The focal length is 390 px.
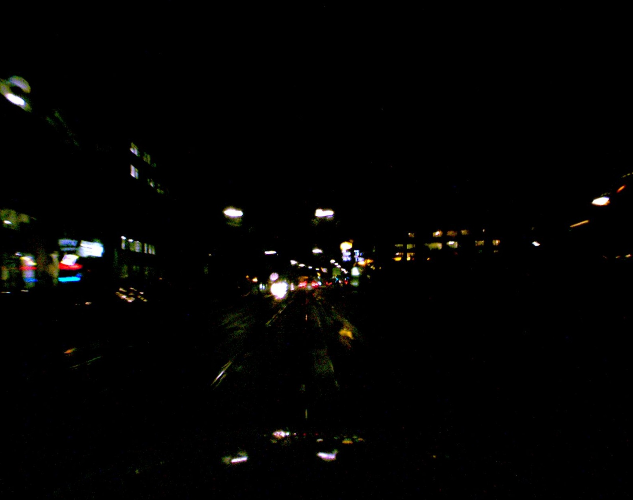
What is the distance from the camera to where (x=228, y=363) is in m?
7.47

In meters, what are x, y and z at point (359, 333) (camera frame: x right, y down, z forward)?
(1.35, 2.50, 11.62)

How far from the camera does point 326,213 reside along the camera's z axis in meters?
36.0

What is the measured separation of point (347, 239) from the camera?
201 ft

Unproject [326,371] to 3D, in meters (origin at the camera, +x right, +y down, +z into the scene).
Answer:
(0.22, 2.16, 6.84)

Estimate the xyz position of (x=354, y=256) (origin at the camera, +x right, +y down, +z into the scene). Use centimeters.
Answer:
(691, 127, 6780)

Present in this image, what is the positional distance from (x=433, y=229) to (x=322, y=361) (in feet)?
80.7

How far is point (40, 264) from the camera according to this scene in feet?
101

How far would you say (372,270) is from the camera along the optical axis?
137 feet

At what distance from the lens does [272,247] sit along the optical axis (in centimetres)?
3558

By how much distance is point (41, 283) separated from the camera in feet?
101

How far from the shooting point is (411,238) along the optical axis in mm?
31497

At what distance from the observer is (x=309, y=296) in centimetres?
5291
